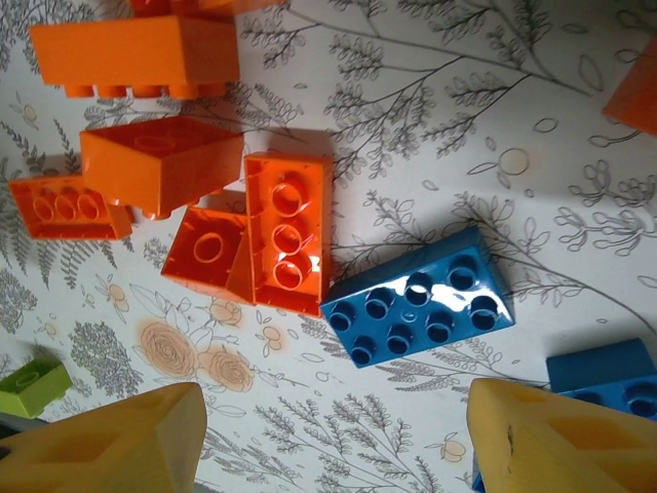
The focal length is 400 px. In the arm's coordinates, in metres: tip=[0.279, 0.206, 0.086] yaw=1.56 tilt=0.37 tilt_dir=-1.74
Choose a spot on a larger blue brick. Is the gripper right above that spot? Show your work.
Larger blue brick: at (441, 293)
Where the gripper would land: (390, 292)
Error right in the picture ≈ 0.018 m
Error up in the picture ≈ 0.002 m
Picture right, in the arm's axes = (cos(yaw), sin(yaw)) = (cos(1.56), sin(1.56)) = (0.011, 1.000)
Picture up, in the arm's axes = (-sin(yaw), cos(yaw)) = (-1.000, 0.011)
Move = error right * picture right + error up * picture up = 0.018 * (0.011, 1.000) + 0.002 * (-1.000, 0.011) = (-0.002, 0.018) m
New position = tip + move = (0.279, 0.206) + (-0.002, 0.018) = (0.277, 0.224) m
Length of the move = sqrt((-0.002)^2 + 0.018^2) = 0.018 m
Lined up (within 0.02 m)? 0.018 < 0.02, so yes
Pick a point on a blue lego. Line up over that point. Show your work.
Blue lego: at (614, 375)
Where the gripper would land: (390, 292)
Error right in the picture ≈ 0.074 m
Error up in the picture ≈ -0.020 m
Picture right, in the arm's axes = (cos(yaw), sin(yaw)) = (cos(1.56), sin(1.56)) = (0.011, 1.000)
Picture up, in the arm's axes = (-sin(yaw), cos(yaw)) = (-1.000, 0.011)
Move = error right * picture right + error up * picture up = 0.074 * (0.011, 1.000) + (-0.020) * (-1.000, 0.011) = (0.021, 0.074) m
New position = tip + move = (0.279, 0.206) + (0.021, 0.074) = (0.300, 0.280) m
Length of the move = sqrt(0.021^2 + 0.074^2) = 0.077 m
Lined up to begin with (within 0.02 m)? 0.077 >= 0.02, so no
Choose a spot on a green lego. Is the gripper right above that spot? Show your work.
Green lego: at (42, 382)
Where the gripper would land: (390, 292)
Error right in the picture ≈ -0.229 m
Error up in the picture ≈ -0.110 m
Picture right, in the arm's axes = (cos(yaw), sin(yaw)) = (cos(1.56), sin(1.56)) = (0.011, 1.000)
Picture up, in the arm's axes = (-sin(yaw), cos(yaw)) = (-1.000, 0.011)
Move = error right * picture right + error up * picture up = -0.229 * (0.011, 1.000) + (-0.110) * (-1.000, 0.011) = (0.107, -0.230) m
New position = tip + move = (0.279, 0.206) + (0.107, -0.230) = (0.386, -0.024) m
Length of the move = sqrt(0.107^2 + (-0.230)^2) = 0.254 m
Lined up (within 0.02 m)? 0.254 >= 0.02, so no
